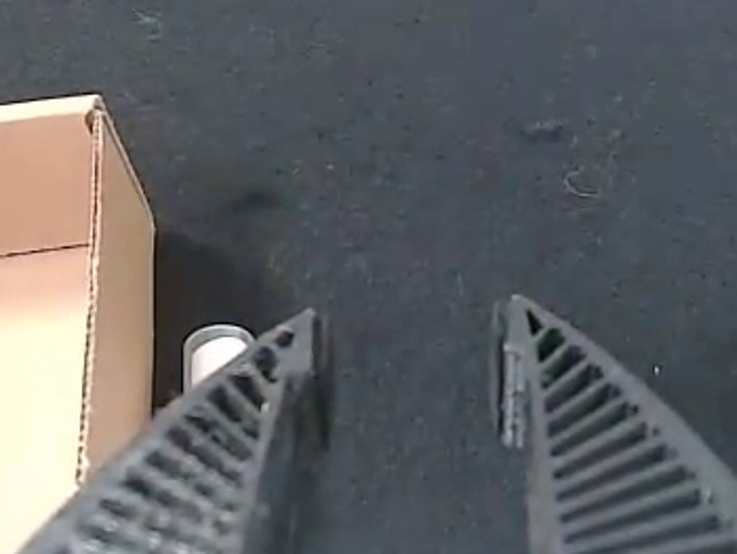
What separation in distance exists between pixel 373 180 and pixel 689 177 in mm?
91

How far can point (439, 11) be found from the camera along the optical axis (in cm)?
31.3

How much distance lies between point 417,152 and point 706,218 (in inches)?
3.31

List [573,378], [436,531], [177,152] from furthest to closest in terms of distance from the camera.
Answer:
1. [177,152]
2. [436,531]
3. [573,378]

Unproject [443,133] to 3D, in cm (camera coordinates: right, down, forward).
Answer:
(2.2, -4.3, 28.3)

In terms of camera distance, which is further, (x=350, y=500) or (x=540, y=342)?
(x=350, y=500)

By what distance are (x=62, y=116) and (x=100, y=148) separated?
1.1cm

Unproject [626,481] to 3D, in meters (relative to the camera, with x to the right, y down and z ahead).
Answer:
(0.028, 0.022, 0.102)

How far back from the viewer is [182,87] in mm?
302

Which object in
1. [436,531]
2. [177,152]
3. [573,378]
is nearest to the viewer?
[573,378]

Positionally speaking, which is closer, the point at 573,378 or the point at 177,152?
the point at 573,378

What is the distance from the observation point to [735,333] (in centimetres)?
23.9

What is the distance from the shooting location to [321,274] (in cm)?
25.9

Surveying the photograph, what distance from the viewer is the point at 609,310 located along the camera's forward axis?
0.24m

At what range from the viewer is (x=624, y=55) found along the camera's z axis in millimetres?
295

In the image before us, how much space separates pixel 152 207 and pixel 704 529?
8.20 inches

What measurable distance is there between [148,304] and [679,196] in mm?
148

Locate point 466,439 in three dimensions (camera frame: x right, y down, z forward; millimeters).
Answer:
(23, 39, 230)

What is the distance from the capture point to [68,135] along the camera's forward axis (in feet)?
0.75

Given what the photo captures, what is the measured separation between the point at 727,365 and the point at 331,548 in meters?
0.11

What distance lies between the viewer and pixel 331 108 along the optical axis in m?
0.29

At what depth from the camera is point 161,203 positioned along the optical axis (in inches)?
10.88
